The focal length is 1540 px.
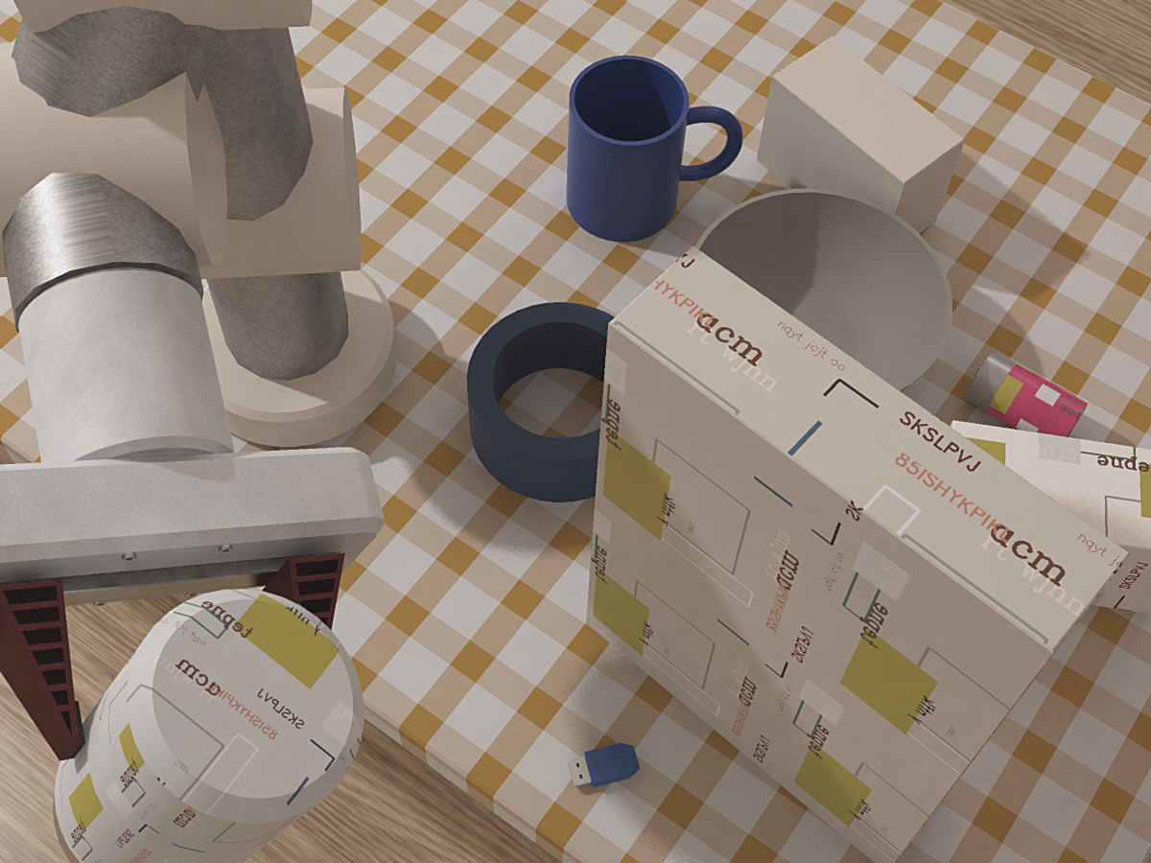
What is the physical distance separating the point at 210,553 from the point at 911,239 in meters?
0.508

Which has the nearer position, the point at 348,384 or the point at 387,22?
the point at 348,384

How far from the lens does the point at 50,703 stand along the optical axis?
1.628 ft

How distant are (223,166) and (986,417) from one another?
47.2cm

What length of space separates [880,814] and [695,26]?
57.1 cm

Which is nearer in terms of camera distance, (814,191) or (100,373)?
(100,373)

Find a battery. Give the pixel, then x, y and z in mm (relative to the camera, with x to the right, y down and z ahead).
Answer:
(1023, 398), at (254, -19, 869)

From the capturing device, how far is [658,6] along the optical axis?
3.486 ft

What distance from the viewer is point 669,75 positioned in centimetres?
91.0

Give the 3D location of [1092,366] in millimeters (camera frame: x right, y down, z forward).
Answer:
(309, -39, 918)

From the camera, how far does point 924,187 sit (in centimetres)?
91.3

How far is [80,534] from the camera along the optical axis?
1.670 ft

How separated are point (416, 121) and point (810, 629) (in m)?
0.507

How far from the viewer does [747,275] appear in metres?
0.927

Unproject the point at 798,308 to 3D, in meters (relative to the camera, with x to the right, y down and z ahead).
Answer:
(0.135, -0.075, 0.930)

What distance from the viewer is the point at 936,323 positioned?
0.879m

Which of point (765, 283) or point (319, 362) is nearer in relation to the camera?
point (319, 362)

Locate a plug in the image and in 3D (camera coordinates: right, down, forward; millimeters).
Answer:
[604,765], at (15, 169, 778)

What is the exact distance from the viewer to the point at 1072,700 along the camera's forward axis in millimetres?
810
